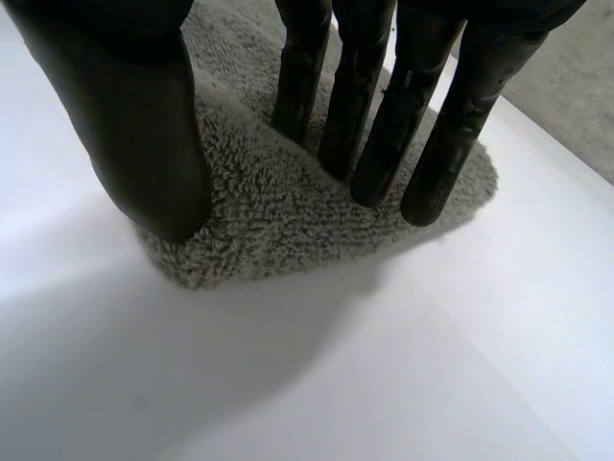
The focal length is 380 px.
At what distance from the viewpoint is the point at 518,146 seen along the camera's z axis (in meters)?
0.467

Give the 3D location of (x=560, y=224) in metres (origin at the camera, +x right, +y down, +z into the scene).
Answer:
(0.251, -0.003, 0.365)

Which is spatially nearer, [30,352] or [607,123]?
[30,352]

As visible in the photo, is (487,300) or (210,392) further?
(487,300)

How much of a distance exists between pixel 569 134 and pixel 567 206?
0.239 m

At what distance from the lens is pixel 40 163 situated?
0.207 metres

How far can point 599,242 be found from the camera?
1.228ft

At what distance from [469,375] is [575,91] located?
532mm

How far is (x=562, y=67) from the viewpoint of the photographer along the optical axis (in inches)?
21.90

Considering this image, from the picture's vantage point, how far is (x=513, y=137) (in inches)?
19.05

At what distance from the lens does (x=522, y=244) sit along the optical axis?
31.8cm

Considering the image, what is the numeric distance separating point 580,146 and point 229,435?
64.1cm

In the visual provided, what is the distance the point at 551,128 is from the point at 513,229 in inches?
14.41

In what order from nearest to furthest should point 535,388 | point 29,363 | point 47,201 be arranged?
point 29,363 → point 47,201 → point 535,388

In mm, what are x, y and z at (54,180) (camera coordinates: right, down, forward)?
(-135, -26, 203)

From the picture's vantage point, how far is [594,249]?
1.180ft

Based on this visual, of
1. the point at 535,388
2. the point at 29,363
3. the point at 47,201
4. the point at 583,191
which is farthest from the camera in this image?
the point at 583,191

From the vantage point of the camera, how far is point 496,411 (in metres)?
0.219

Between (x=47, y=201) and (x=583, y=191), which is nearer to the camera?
(x=47, y=201)

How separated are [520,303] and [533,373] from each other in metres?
0.052

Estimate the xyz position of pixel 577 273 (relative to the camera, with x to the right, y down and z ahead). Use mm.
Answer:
(238, 40, 325)

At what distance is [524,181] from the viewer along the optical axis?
0.398 metres

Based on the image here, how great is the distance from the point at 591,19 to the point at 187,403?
68.3 cm
